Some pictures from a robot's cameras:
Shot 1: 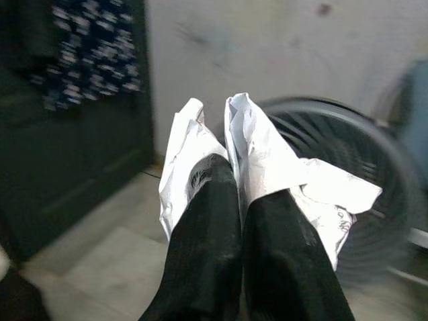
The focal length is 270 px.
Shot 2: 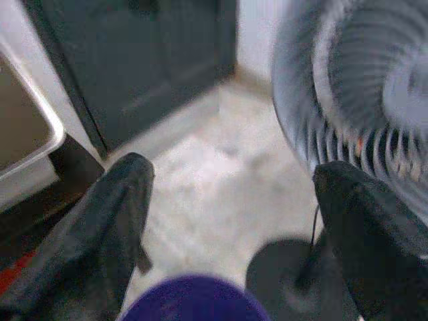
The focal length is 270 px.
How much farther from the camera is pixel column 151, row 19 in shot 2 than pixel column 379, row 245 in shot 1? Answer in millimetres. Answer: 606 millimetres.
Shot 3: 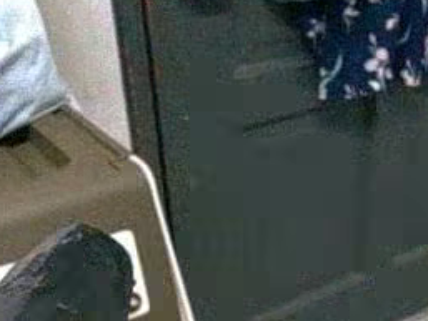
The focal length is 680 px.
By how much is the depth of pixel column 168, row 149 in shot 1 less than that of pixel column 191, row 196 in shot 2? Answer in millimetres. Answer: 824 millimetres.
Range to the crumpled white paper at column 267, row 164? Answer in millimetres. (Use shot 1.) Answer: Approximately 76 millimetres.
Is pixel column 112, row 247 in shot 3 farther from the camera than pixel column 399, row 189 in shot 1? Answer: No.
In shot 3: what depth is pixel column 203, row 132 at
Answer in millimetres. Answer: Approximately 912 millimetres.
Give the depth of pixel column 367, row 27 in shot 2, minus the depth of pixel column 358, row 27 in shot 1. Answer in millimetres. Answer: -677 millimetres.
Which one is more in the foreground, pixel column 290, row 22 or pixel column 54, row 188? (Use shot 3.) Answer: Pixel column 54, row 188.
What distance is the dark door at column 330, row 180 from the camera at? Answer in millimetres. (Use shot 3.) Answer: Approximately 1040 millimetres.
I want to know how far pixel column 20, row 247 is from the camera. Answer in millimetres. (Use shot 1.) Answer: Approximately 914 millimetres.
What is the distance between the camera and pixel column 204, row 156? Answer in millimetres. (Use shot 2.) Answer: Approximately 1049 millimetres.
